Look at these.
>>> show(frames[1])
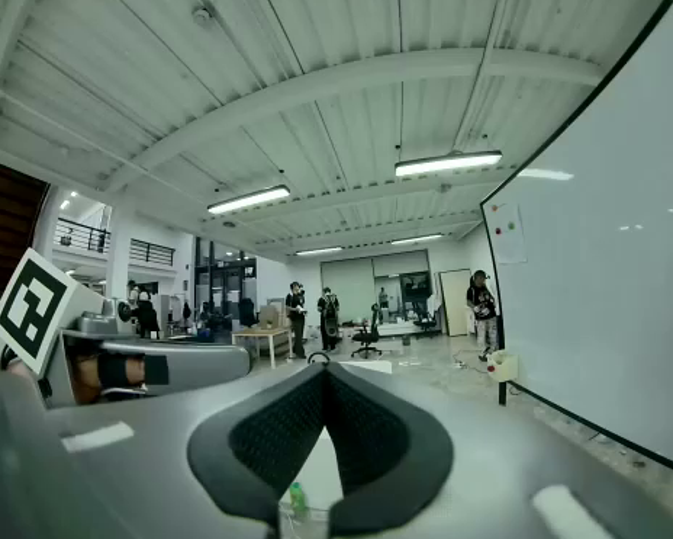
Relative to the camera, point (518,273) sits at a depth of 0.79 meters.
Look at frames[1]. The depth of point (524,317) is 0.77 meters.
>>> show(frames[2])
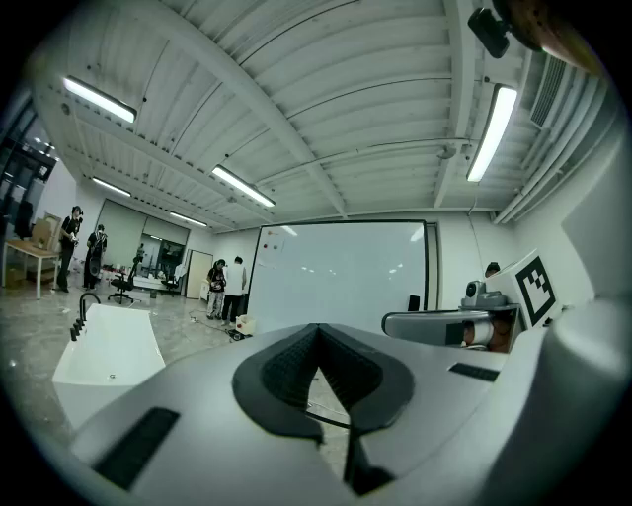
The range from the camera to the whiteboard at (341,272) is 0.91 meters.
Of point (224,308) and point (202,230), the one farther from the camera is point (202,230).
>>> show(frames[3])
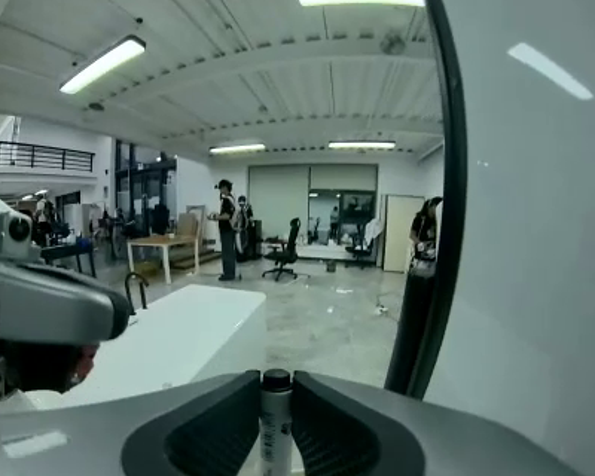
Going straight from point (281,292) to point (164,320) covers 2.44 meters.
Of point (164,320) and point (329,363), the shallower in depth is point (164,320).
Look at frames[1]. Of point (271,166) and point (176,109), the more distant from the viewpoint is point (271,166).
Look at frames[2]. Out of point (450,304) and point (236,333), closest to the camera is point (450,304).
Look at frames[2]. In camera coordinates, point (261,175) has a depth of 2.37 meters.
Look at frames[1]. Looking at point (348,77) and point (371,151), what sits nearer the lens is point (348,77).
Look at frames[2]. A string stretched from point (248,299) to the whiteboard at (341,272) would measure 0.80 meters.
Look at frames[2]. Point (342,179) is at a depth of 2.31 meters.
